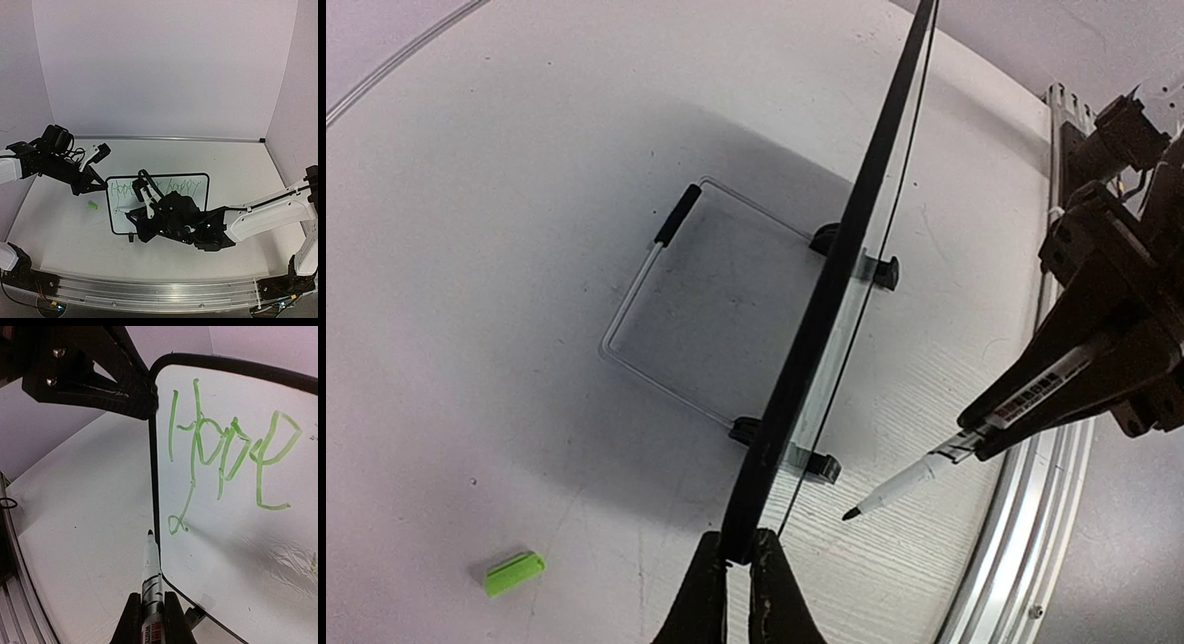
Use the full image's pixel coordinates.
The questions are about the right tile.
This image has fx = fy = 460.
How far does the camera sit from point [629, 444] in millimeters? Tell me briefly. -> The depth is 270 millimetres.
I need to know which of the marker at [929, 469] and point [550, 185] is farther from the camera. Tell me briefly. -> point [550, 185]
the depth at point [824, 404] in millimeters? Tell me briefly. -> Estimated at 300 millimetres.
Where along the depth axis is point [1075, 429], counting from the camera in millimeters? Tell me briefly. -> The depth is 326 millimetres.
